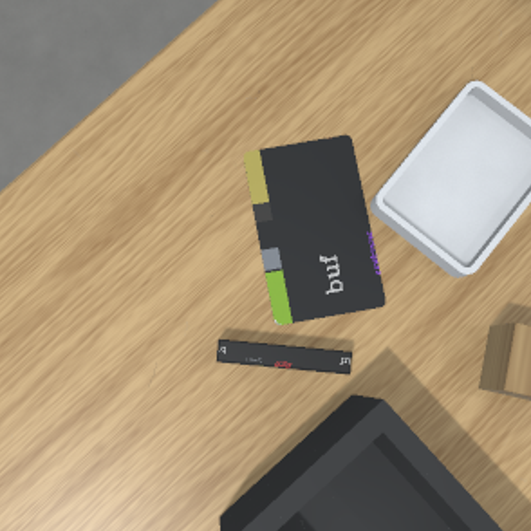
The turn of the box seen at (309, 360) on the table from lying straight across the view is 5 degrees.
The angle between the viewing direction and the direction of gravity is 10 degrees.
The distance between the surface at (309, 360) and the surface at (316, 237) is 6.1 cm.
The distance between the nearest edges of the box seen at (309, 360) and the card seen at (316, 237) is 1.0 cm.
